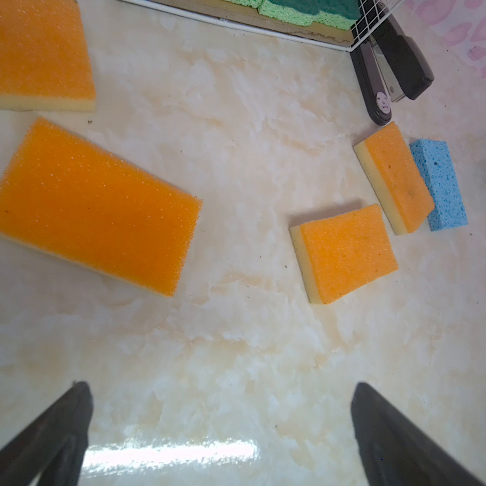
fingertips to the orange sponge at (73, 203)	132 mm
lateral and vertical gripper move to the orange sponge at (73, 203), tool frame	left by 85 mm, then up by 34 mm
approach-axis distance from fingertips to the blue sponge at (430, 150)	327 mm
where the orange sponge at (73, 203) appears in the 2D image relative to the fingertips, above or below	above
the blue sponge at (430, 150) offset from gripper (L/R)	right by 300 mm
